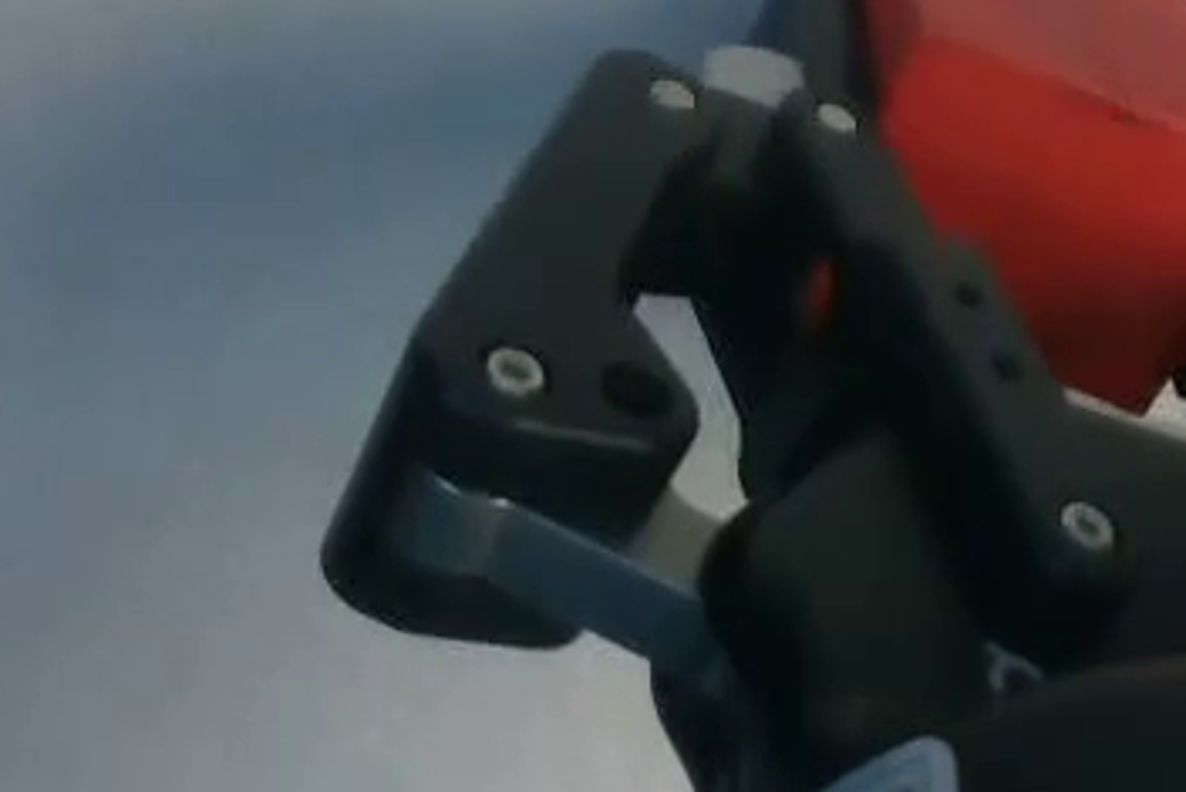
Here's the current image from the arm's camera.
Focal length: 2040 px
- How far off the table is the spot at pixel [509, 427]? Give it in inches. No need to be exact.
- 5 in
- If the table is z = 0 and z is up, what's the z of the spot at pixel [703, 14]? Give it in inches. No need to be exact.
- 0 in
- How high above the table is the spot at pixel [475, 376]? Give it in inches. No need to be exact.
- 5 in
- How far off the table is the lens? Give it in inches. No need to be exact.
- 9 in
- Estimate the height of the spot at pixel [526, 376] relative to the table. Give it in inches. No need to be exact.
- 4 in
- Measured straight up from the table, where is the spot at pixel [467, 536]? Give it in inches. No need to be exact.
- 5 in
